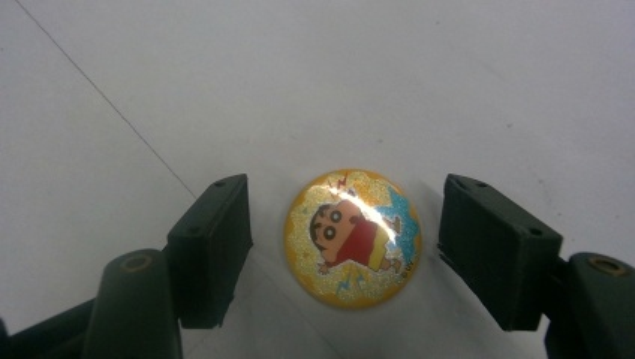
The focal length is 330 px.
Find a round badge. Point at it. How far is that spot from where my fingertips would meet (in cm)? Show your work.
Where the fingertips would meet: at (342, 198), depth ≈ 11.2 cm
Round badge: at (351, 228), depth ≈ 10.1 cm
Forward = object depth − fingertip depth = 10.1 − 11.2 = -1.1 cm
Right of the fingertips ≈ 0.2 cm
Down from the fingertips ≈ 0.9 cm
Distance = √(forward² + right² + down²) = √((-1.1)² + 0.2² + 0.9²) = 1.4 cm
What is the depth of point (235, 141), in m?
0.119
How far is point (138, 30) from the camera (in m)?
0.131
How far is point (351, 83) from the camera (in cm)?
12.1
